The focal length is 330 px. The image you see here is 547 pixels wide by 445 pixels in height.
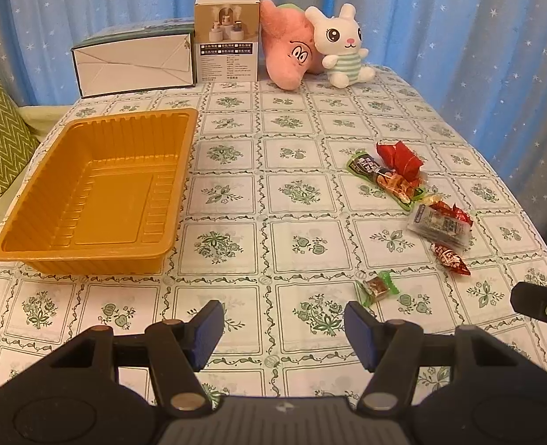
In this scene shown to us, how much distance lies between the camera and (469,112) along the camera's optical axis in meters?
0.877

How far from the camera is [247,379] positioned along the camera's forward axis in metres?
0.259

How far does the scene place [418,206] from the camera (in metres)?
0.389

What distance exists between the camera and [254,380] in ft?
0.846

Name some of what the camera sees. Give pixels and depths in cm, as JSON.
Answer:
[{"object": "cloth-covered bench", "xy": [293, 221], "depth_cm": 38.8}]

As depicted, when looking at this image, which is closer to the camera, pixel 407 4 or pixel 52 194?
pixel 52 194

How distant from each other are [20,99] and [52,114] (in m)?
0.341

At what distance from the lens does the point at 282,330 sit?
0.960 ft

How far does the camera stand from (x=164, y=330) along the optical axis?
3.58 inches

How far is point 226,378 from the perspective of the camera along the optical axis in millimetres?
259

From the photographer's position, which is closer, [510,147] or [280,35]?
[280,35]

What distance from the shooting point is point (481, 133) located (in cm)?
91.9

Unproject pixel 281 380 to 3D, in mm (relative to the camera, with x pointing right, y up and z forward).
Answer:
(6, -135, 259)

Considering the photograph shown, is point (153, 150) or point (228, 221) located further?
point (153, 150)

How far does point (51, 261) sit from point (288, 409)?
1.058ft

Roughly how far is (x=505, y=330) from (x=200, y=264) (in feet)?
1.141

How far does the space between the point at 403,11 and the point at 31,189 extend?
3.107 ft

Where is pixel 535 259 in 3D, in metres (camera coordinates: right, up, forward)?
(0.369, -0.051, 0.353)
